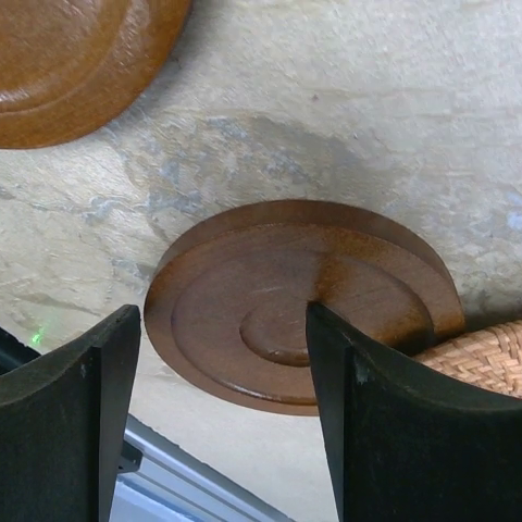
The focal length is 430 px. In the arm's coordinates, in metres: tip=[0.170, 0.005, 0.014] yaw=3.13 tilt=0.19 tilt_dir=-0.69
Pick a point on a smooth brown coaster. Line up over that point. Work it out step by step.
Smooth brown coaster: pixel (234, 283)
Where the gripper would land: (222, 312)
Gap right in the picture ≈ 0.004 m
Gap up in the picture ≈ 0.018 m
Picture right, in the arm's axes = (cos(yaw), sin(yaw)) = (cos(3.13), sin(3.13)) = (-1.000, 0.012)
Picture up, in the arm's axes = (-sin(yaw), cos(yaw)) = (-0.012, -1.000)
Move = gap right · picture right + gap up · picture up = 0.004 · (-1.000, 0.012) + 0.018 · (-0.012, -1.000) = (-0.004, -0.018) m
New position = tip + move = (0.170, 0.005) + (-0.004, -0.018) = (0.166, -0.013) m
Distance to move = √((-0.004)² + (-0.018)²) = 0.018 m
Lined up to begin with (within 0.02 m)? 0.018 < 0.02, so yes
